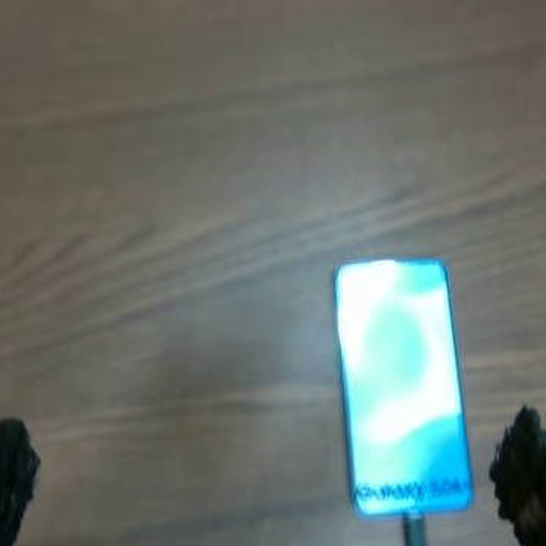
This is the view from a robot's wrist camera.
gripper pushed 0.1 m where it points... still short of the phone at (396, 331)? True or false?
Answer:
True
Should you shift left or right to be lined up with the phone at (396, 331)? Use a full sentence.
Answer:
To center on the phone at (396, 331), the arm must translate right.
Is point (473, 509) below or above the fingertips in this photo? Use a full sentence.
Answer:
In the photo, point (473, 509) is below the fingertips.
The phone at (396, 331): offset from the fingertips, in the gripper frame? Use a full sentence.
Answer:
In the end effector's own frame, reaching the phone at (396, 331) takes a move of 0.080 m right, 0.104 m down and 0.203 m forward.
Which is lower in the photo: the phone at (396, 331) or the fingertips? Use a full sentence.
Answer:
In the photo, the fingertips appear lower than the phone at (396, 331).
